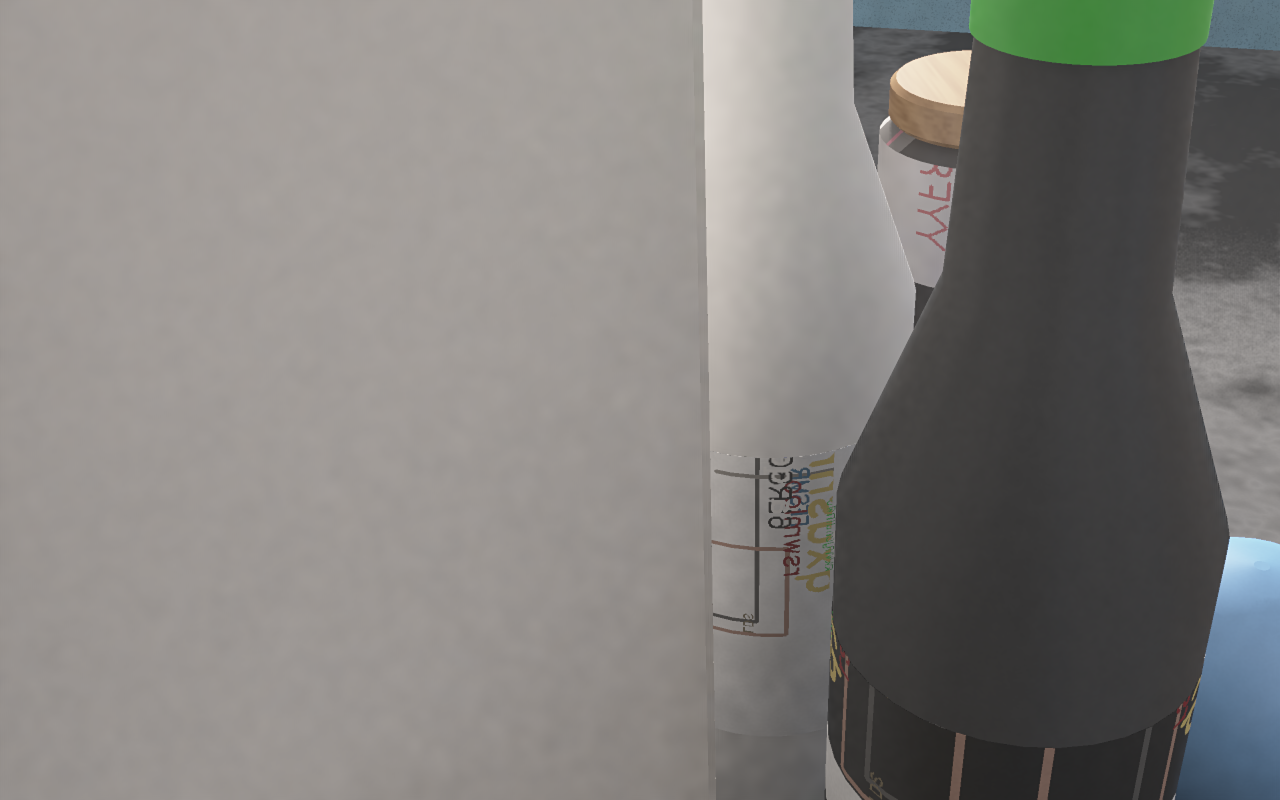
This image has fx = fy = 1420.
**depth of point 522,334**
7.5 inches

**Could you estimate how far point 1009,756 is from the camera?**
8.4 inches

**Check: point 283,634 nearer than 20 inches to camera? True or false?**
true

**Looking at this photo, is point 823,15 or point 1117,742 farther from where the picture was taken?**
point 823,15

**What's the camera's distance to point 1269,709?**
12.1 inches

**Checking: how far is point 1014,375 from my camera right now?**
7.7 inches

